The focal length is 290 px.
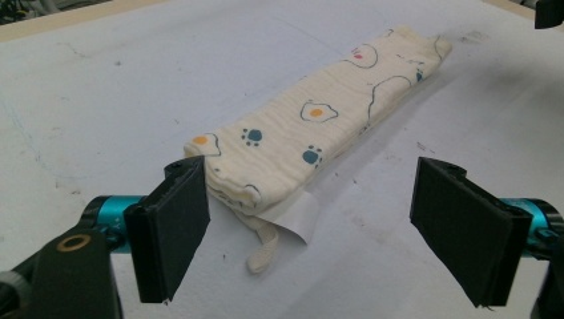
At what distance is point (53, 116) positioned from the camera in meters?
0.223

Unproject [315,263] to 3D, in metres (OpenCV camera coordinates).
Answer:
(0.020, 0.061, 0.170)

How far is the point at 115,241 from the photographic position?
73 mm

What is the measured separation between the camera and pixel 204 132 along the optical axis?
227 mm

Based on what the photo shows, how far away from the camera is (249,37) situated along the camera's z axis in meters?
0.322

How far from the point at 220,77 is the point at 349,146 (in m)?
0.138

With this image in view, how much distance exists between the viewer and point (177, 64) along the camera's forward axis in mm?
279

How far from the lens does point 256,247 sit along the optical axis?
0.173 metres

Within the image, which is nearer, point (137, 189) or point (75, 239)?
point (75, 239)

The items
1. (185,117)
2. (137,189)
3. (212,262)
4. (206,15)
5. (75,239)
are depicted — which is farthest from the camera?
(206,15)

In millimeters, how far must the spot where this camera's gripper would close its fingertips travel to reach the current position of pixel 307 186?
91

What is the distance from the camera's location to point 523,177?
0.229 metres

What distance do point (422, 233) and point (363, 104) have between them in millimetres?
149

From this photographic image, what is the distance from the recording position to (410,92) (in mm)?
286

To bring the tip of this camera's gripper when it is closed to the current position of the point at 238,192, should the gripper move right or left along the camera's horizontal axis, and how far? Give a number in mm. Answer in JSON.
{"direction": "left", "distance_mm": 34}

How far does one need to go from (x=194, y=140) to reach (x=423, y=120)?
0.201m

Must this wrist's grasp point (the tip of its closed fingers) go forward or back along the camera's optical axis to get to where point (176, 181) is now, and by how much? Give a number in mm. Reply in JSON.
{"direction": "back", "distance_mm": 30}

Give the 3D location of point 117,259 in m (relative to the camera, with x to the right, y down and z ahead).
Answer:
(-0.092, 0.056, 0.161)

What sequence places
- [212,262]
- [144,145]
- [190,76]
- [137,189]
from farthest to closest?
[190,76] > [144,145] > [137,189] > [212,262]

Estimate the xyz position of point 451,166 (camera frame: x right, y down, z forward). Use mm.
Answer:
(53, 2, 90)

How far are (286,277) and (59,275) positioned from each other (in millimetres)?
127

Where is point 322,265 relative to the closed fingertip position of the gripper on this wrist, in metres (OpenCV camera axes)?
(0.014, 0.055, 0.056)

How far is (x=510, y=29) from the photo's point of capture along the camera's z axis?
40.3 cm

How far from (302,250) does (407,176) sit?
103mm

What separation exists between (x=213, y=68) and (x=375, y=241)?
213mm

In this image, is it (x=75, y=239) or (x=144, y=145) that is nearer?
(x=75, y=239)
